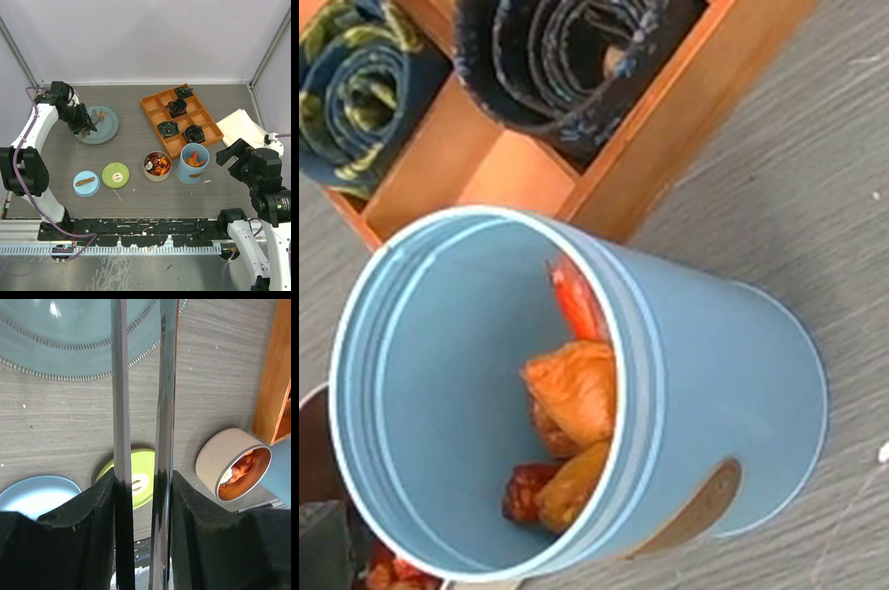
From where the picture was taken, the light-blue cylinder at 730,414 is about 12 in away.
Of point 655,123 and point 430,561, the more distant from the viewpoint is point 655,123.
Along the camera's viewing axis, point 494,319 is 13 in out.
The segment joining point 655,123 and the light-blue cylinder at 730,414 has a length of 5 in.
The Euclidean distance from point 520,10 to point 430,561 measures 9 in.
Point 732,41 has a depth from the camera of 15 in.
